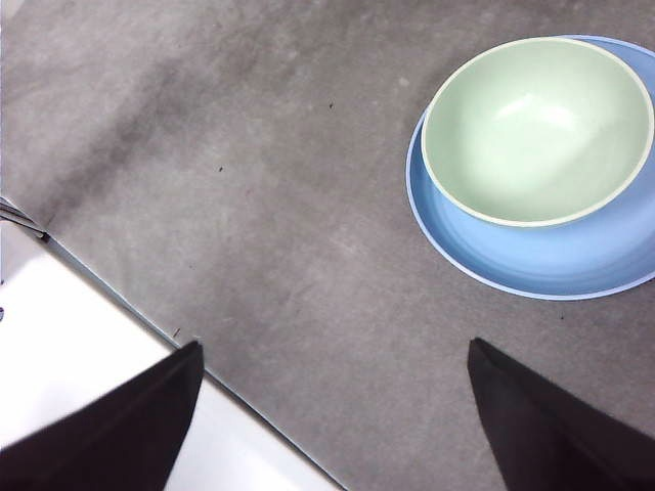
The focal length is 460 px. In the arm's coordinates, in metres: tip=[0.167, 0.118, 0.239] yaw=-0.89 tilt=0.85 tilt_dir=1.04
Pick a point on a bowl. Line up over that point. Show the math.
Bowl: pixel (537, 128)
Going straight down, the gripper lands at: (455, 411)
Error right in the picture ≈ 0.082 m
Error up in the picture ≈ 0.206 m
Picture right, in the arm's axes = (cos(yaw), sin(yaw)) = (cos(-0.89), sin(-0.89)) = (0.629, -0.777)
Picture up, in the arm's axes = (-sin(yaw), cos(yaw)) = (0.777, 0.629)
Move = error right × picture right + error up × picture up = 0.082 × (0.629, -0.777) + 0.206 × (0.777, 0.629) = (0.212, 0.066) m
New position = tip + move = (0.167, 0.118) + (0.212, 0.066) = (0.379, 0.184) m
Distance to move = √(0.212² + 0.066²) = 0.222 m
Lined up to begin with (within 0.02 m)? 0.222 ≥ 0.02, so no
